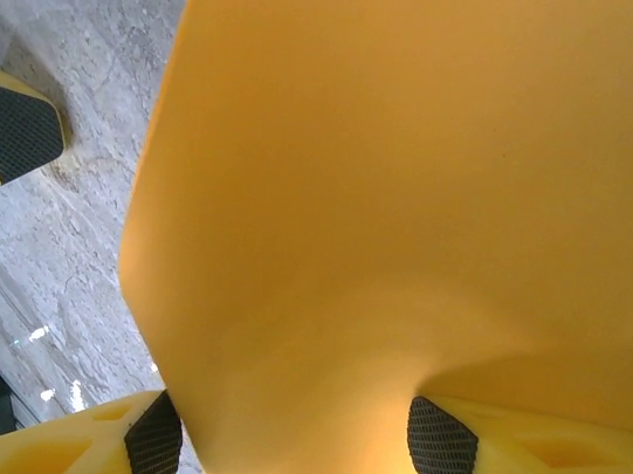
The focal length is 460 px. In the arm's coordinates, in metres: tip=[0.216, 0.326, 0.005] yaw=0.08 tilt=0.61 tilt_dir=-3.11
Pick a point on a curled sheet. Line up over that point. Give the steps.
Curled sheet: at (417, 163)
Where the gripper would land: (306, 406)
Error right in the picture: about 0.016 m
Error up in the picture: about 0.051 m
Picture right, in the arm's axes = (cos(yaw), sin(yaw)) = (cos(0.08), sin(0.08)) = (0.997, 0.080)
Picture up, in the arm's axes = (-sin(yaw), cos(yaw)) = (-0.080, 0.997)
Move = error right * picture right + error up * picture up = 0.016 * (0.997, 0.080) + 0.051 * (-0.080, 0.997) = (0.012, 0.052) m
New position = tip + move = (0.216, 0.326) + (0.012, 0.052) = (0.228, 0.378) m
Distance to move = sqrt(0.012^2 + 0.052^2) = 0.053 m
Lined up to begin with (within 0.02 m)? 0.053 >= 0.02, so no
